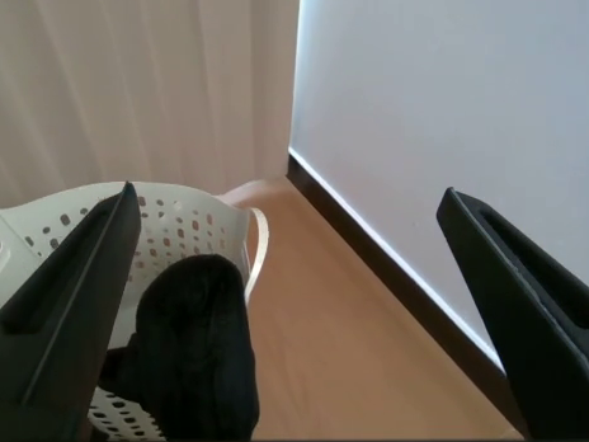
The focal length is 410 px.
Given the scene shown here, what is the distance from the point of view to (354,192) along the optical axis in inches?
36.86

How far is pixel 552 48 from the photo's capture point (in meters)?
0.493

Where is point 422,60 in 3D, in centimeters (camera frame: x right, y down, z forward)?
(19.4, -24.7, 65.1)

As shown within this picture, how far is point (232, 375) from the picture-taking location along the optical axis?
0.413 metres

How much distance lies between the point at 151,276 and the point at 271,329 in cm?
26.9

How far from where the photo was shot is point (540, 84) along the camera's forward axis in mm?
517

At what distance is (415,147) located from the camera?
0.730 m

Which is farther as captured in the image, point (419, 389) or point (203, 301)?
point (419, 389)

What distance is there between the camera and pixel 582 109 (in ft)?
1.610

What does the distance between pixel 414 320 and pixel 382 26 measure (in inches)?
22.26

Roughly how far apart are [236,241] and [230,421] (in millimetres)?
265

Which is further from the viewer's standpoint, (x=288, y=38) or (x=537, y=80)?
(x=288, y=38)

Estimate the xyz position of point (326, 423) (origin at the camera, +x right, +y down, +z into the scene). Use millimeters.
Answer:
(56, 356, 727)

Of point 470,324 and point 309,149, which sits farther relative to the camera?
point 309,149

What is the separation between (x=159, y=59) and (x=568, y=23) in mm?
639

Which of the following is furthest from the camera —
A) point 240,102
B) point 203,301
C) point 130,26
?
point 240,102

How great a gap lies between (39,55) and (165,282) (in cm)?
47.5

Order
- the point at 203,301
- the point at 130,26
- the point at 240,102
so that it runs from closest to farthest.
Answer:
the point at 203,301
the point at 130,26
the point at 240,102

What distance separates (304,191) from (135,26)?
22.50 inches

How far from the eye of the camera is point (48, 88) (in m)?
0.690

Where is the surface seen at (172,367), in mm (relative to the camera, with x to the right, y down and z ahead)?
(-129, 154, 421)

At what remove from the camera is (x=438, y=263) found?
30.73 inches

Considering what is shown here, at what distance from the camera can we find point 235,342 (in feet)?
1.415
